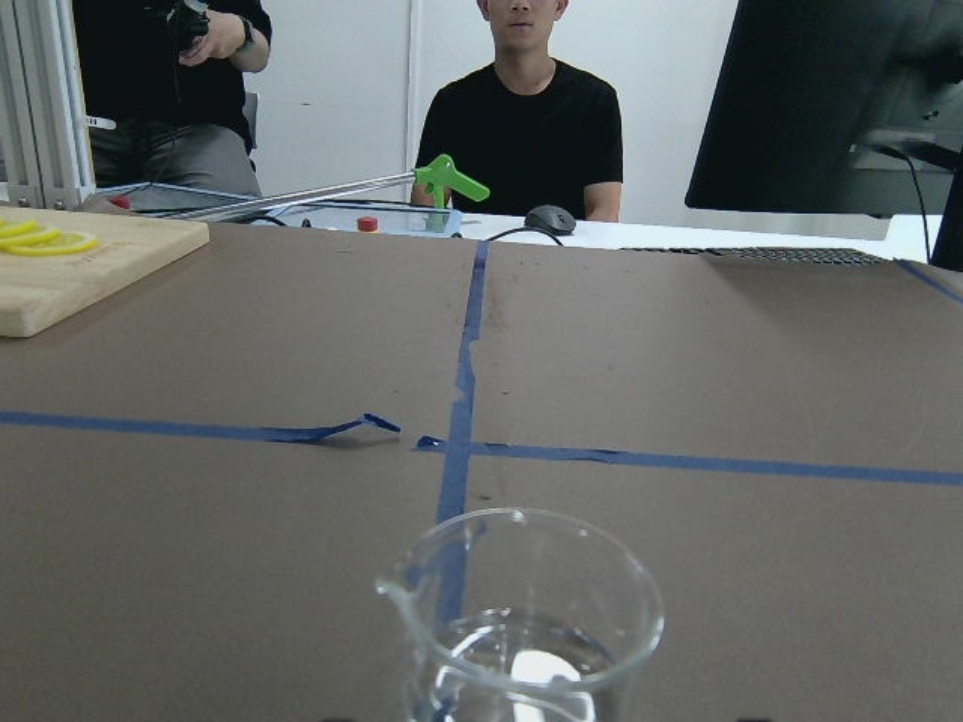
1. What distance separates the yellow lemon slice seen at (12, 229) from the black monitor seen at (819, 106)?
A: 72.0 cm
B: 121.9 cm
A
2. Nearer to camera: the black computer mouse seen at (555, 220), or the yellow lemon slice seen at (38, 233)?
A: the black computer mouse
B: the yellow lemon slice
B
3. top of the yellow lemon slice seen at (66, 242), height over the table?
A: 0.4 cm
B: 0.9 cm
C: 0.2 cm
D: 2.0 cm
D
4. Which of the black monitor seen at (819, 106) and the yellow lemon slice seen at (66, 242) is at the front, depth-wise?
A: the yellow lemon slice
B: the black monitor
A
